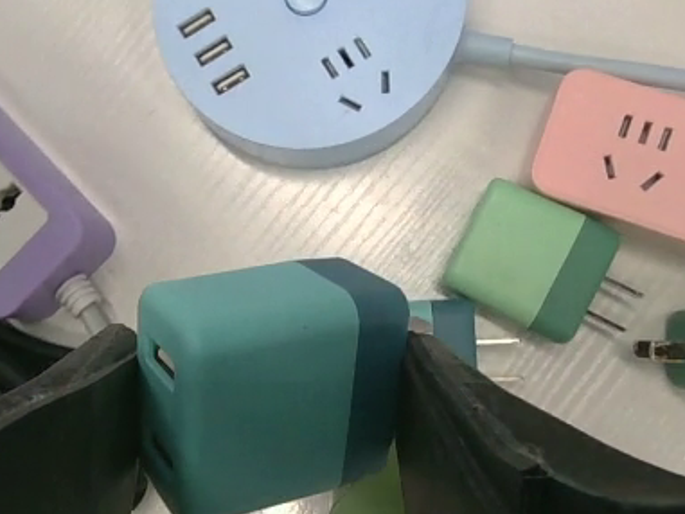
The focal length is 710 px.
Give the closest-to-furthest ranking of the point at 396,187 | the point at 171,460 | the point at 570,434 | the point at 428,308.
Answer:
the point at 570,434 → the point at 171,460 → the point at 428,308 → the point at 396,187

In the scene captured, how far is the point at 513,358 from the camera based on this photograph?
0.253m

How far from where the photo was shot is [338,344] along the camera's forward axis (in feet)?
0.394

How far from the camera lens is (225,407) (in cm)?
11.2

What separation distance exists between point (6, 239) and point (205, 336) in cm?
15.7

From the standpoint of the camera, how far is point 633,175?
9.05 inches

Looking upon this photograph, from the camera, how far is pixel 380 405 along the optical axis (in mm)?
127

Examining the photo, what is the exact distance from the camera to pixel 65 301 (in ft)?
0.802

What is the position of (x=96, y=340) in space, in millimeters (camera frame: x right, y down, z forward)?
(-48, 16, 134)

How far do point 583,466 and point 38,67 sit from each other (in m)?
0.257

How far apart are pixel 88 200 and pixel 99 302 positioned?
0.040 metres

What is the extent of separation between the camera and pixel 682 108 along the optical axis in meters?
0.231

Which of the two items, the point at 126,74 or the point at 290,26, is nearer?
the point at 290,26

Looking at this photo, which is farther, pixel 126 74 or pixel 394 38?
pixel 126 74

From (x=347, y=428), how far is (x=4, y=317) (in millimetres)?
158

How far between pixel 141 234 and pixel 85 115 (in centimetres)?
5.2

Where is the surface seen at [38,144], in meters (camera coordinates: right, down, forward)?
(-0.118, -0.044, 0.265)

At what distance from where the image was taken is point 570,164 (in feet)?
0.758

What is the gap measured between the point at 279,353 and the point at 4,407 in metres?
0.042

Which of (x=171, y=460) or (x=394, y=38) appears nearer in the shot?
(x=171, y=460)

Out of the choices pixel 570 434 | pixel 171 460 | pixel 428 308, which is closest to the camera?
pixel 570 434

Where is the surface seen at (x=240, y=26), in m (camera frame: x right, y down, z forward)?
(-0.035, -0.078, 0.237)

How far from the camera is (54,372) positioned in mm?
111
